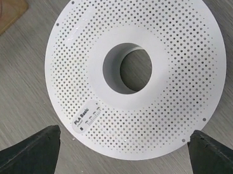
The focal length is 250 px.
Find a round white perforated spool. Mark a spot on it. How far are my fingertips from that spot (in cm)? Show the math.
Where the fingertips would meet: pixel (123, 134), depth: about 14.9 cm
Round white perforated spool: pixel (177, 79), depth: about 25.0 cm
Forward = object depth - fingertip depth = 25.0 - 14.9 = 10.1 cm
Right of the fingertips: about 5.3 cm
Down from the fingertips: about -4.3 cm
Straight-line distance = sqrt(forward^2 + right^2 + down^2) = sqrt(10.1^2 + 5.3^2 + (-4.3)^2) = 12.2 cm
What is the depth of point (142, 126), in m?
0.27
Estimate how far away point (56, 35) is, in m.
0.28
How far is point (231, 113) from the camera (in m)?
0.30
